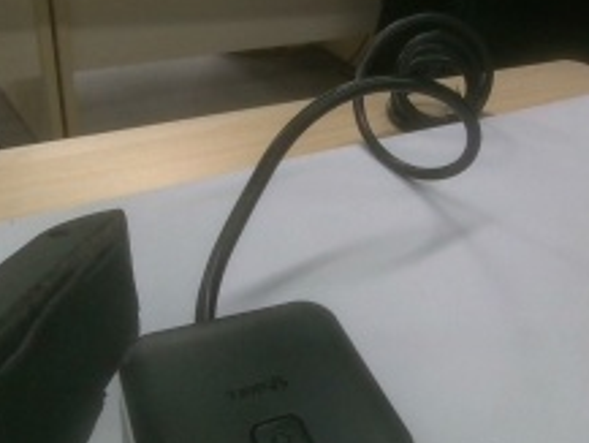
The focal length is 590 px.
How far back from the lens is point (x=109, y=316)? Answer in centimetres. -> 8.1 centimetres.
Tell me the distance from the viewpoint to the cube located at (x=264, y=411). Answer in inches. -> The camera is 5.6 inches from the cube located at (x=264, y=411).
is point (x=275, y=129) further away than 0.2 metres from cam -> Yes
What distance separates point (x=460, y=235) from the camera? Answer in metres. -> That's 0.305 metres.
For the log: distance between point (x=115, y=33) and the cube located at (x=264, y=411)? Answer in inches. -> Looks like 54.6 inches.
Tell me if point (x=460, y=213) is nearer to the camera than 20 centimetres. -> No
